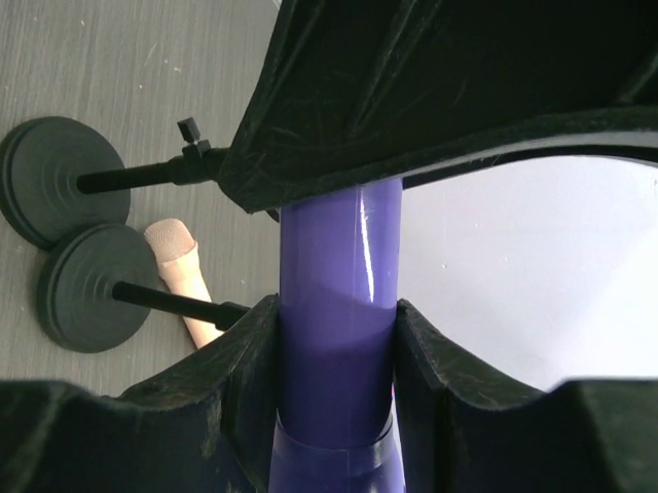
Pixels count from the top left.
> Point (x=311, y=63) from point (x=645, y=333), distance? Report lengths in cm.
71.6 cm
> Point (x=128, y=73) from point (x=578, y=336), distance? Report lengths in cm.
68.3 cm
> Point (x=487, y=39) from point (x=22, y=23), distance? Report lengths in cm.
40.6 cm
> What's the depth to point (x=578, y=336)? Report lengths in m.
0.651 m
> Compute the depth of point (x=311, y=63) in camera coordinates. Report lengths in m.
0.098 m
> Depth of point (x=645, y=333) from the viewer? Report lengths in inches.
24.4 in
